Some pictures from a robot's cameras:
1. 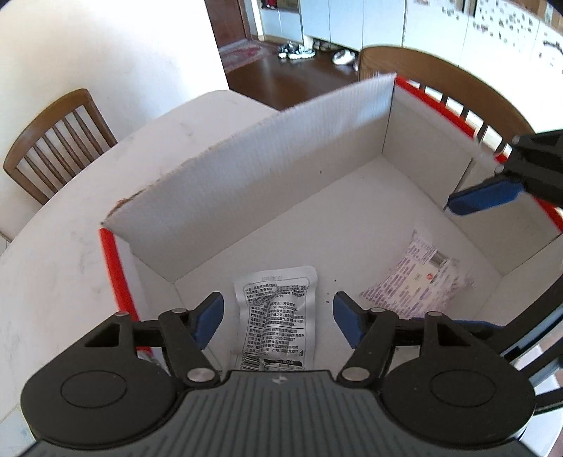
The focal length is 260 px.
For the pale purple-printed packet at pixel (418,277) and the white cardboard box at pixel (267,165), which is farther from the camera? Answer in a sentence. The farther one is the white cardboard box.
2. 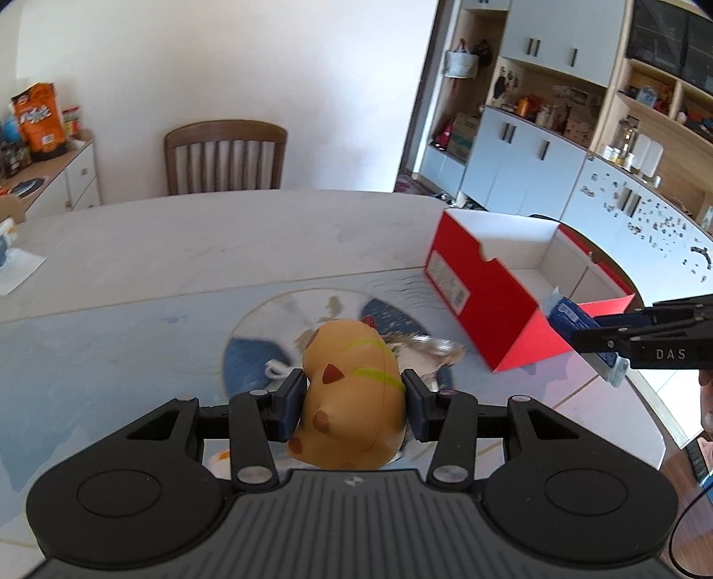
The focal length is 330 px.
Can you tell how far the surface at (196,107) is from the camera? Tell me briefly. Depth: 95.1 cm.
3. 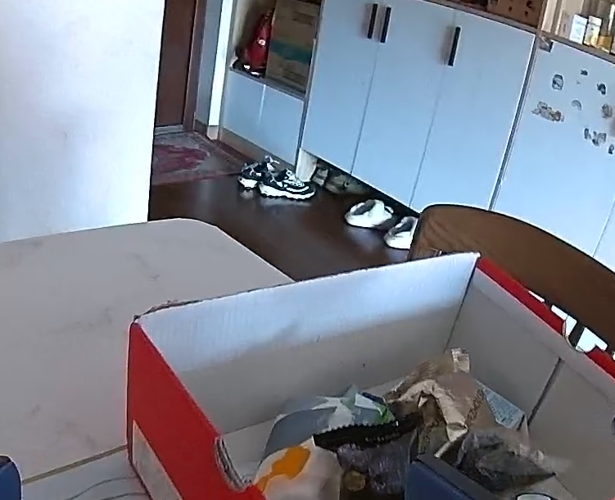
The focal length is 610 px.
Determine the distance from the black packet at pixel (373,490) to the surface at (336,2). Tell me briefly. approx 245.8 cm
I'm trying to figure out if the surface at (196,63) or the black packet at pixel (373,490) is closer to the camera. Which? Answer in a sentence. The black packet at pixel (373,490) is nearer the lens.
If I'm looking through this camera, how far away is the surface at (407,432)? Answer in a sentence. That's 29.9 cm.
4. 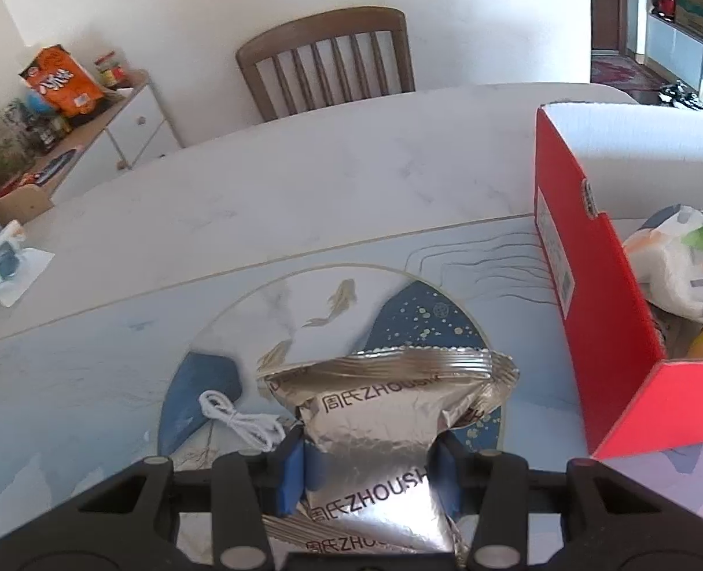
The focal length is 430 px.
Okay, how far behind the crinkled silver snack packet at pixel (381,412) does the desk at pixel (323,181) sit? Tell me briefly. Roughly 32.3 cm farther from the camera.
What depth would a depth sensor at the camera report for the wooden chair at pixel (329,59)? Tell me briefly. Estimated at 108.7 cm.
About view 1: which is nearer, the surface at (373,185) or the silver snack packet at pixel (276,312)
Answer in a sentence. The silver snack packet at pixel (276,312) is closer to the camera.
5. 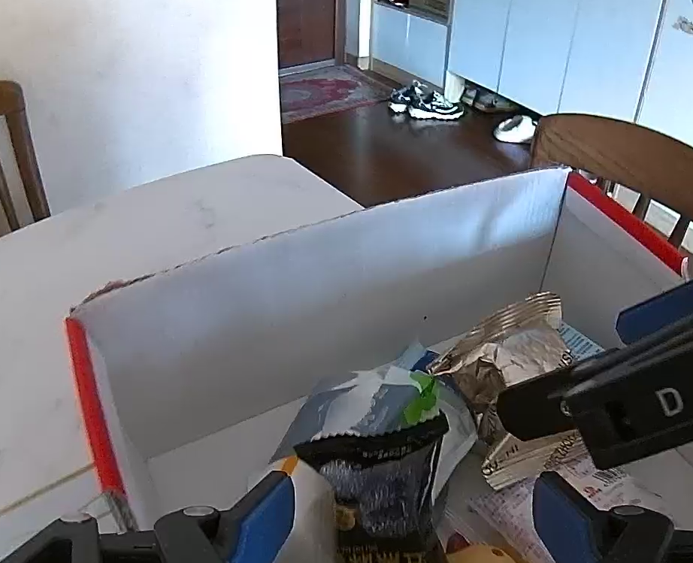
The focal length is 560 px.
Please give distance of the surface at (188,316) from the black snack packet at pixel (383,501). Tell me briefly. Around 12.4 cm, point to point.
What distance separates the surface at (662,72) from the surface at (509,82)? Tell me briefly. roughly 73.9 cm
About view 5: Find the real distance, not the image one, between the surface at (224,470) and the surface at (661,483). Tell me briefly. 24.0 cm
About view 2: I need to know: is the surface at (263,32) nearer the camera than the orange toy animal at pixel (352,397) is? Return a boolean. false
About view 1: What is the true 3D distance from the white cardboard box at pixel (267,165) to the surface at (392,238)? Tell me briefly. approx 13.4 cm
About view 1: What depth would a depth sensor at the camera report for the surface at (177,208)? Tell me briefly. Around 17.9 cm.
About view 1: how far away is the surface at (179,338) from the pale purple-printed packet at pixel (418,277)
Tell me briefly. Somewhere around 16.5 cm.
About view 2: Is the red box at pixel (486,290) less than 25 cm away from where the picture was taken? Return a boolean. false
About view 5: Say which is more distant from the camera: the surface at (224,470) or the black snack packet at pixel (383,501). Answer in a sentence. The surface at (224,470) lies farther out.
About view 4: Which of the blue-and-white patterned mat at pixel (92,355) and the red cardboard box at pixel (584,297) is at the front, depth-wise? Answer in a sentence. The red cardboard box is closest.
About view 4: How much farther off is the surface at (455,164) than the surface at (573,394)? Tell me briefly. Roughly 18.4 cm farther from the camera.
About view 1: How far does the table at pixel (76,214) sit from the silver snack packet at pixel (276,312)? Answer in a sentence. The distance is about 33.6 cm.
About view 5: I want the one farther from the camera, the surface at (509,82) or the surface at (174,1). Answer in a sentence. The surface at (509,82) is further.
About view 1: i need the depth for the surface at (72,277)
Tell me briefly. Looks like 25.8 cm.
